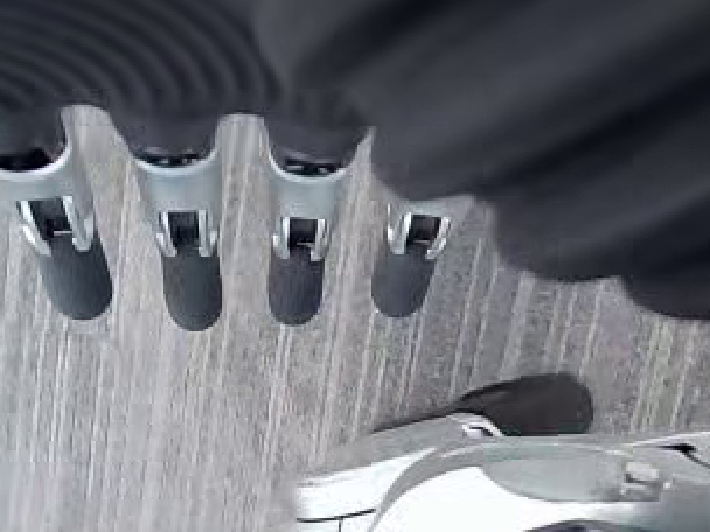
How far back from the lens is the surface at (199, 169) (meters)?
around 0.137 meters
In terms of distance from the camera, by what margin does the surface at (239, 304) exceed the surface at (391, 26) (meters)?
around 0.499 meters
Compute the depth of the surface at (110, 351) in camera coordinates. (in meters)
around 0.575 meters
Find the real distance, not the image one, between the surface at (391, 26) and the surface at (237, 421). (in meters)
around 0.529 meters
